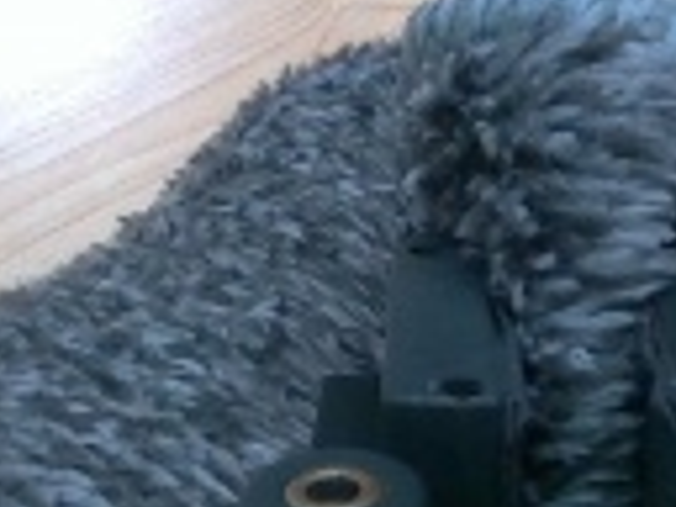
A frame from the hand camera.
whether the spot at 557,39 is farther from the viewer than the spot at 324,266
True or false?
false
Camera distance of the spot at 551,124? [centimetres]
approximately 10.1cm
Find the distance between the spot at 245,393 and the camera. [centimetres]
approximately 12.7cm
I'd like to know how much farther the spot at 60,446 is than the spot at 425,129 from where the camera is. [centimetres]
approximately 2.0cm
